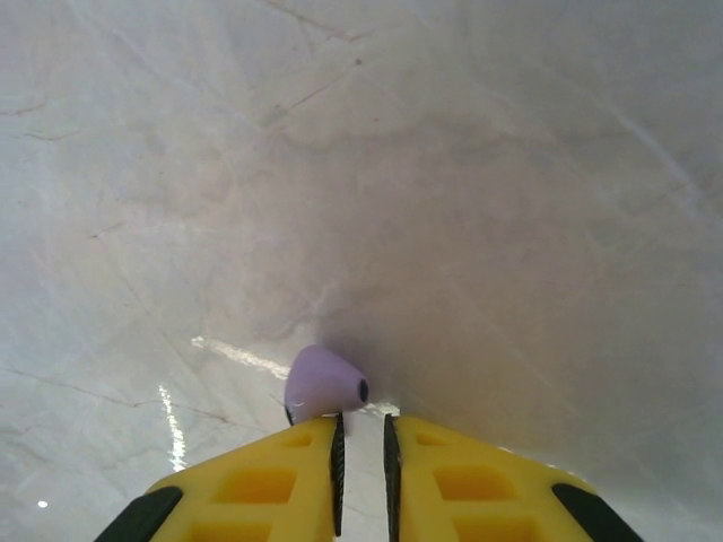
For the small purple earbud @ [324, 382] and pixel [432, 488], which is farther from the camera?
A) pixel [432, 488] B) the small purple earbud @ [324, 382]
B)
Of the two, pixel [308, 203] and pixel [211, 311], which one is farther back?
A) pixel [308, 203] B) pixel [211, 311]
B)
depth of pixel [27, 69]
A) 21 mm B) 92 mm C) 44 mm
B)
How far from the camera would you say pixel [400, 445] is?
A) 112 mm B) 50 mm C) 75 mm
C)
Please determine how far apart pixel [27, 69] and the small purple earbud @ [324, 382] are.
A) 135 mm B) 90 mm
B)
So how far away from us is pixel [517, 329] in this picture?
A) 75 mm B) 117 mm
A)
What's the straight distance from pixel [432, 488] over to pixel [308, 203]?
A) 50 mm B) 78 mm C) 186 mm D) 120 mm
A)
